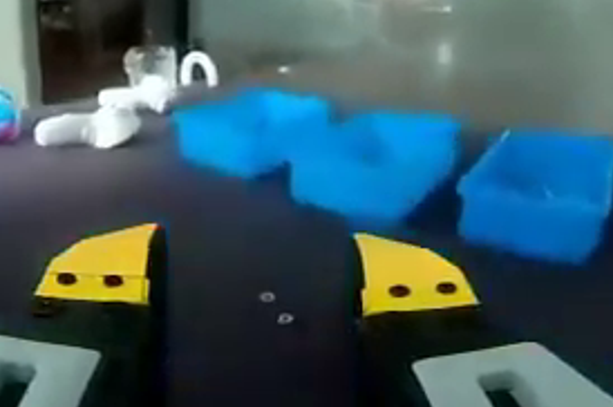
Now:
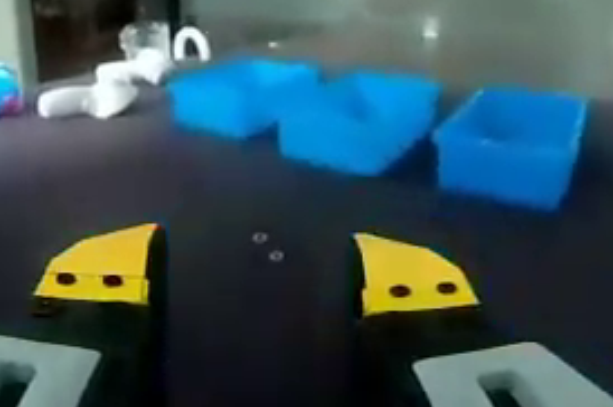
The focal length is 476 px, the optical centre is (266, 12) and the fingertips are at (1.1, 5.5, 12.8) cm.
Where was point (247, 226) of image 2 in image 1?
[255, 278]
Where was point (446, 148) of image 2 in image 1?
[471, 200]
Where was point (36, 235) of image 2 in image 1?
[28, 269]
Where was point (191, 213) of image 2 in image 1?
[193, 237]
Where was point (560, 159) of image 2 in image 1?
[591, 214]
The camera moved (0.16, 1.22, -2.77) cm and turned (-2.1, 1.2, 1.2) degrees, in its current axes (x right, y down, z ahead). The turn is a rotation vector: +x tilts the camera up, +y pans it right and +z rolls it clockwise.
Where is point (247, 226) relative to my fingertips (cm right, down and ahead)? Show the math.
In image 1: (255, 278)
Lens distortion: too large to triangulate
Depth by eye ≈ 32.1 cm
Right of the camera ≈ -1.4 cm
Down from the camera ≈ 15.6 cm
Offset = (right, down, depth) − fingertips = (-1.4, 15.6, 32.1) − (1.1, 5.5, 12.8) = (-2.5, 10.1, 19.3) cm
Between the fingers? no
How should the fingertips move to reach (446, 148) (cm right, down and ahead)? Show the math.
In image 1: (471, 200)
Lens distortion: too large to triangulate
Depth by eye ≈ 35.5 cm
Right of the camera ≈ 14.5 cm
Down from the camera ≈ 11.1 cm
Offset = (right, down, depth) − fingertips = (14.5, 11.1, 35.5) − (1.1, 5.5, 12.8) = (13.4, 5.6, 22.7) cm
Between the fingers? no
